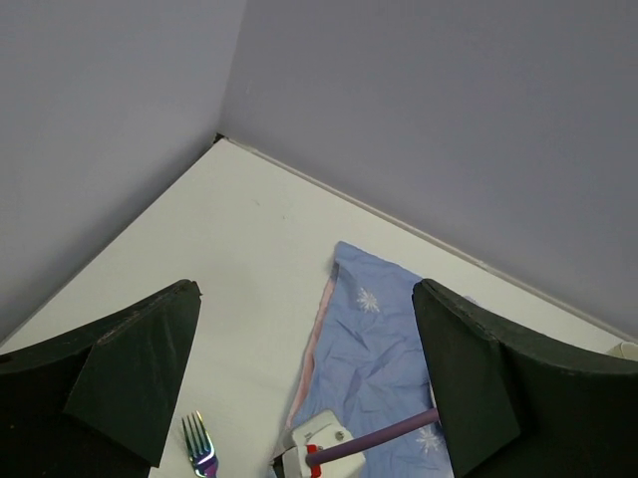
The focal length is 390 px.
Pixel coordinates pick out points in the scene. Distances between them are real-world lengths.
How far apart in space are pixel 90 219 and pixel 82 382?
484 mm

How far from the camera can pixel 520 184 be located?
27.97 inches

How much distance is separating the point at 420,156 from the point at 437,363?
65.1cm

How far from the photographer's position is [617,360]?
0.073 meters

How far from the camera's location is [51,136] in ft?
1.187

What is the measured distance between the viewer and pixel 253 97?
2.402 feet

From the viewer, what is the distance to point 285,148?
2.577 ft

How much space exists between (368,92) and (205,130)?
310 mm

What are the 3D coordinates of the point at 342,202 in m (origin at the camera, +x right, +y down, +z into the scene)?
(0.041, -0.084, 0.776)

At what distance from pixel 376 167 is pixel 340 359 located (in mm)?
401

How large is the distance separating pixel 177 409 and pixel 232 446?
0.068 m

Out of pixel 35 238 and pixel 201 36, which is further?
pixel 201 36

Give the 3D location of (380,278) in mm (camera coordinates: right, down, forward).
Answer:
(97, 56, 649)

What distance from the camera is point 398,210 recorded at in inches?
31.92

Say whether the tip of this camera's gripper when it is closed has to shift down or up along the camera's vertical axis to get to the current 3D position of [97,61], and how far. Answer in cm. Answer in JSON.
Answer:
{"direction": "up", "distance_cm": 19.4}

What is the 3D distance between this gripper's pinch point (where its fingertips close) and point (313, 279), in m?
0.452

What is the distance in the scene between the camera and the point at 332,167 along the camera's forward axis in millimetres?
785

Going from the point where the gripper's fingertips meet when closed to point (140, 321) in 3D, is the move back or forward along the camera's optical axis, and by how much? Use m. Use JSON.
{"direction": "back", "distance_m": 0.046}

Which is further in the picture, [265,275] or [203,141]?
[203,141]

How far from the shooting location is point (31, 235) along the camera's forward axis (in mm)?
398

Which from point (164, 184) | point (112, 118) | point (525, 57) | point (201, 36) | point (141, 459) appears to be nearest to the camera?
point (141, 459)

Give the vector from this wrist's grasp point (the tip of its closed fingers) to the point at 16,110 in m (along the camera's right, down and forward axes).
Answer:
(-0.241, -0.125, 0.162)

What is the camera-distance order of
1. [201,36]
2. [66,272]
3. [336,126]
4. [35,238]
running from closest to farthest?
[35,238]
[66,272]
[201,36]
[336,126]

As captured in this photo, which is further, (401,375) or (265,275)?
(265,275)

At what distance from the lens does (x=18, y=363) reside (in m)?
0.072

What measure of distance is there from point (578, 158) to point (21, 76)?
2.498 feet

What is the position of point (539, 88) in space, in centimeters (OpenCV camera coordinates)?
(34.2, -24.6, 60.5)
